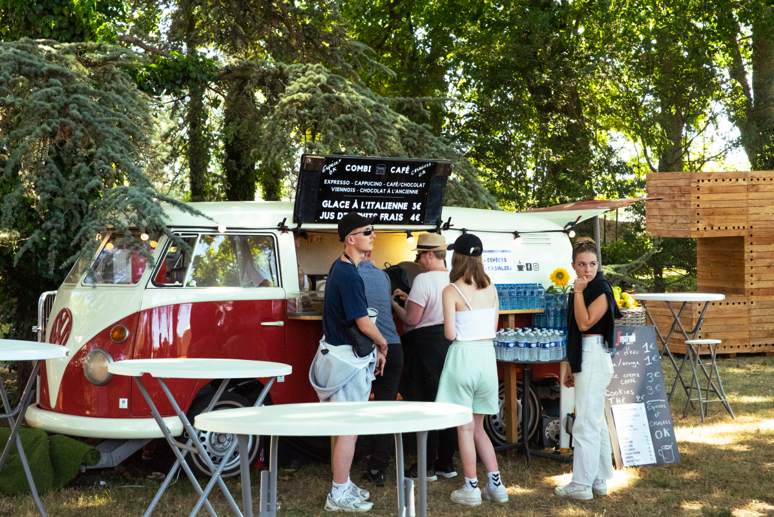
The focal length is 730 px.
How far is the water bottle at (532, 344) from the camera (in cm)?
623.0
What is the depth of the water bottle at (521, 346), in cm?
624.6
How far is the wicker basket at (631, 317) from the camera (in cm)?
689.8
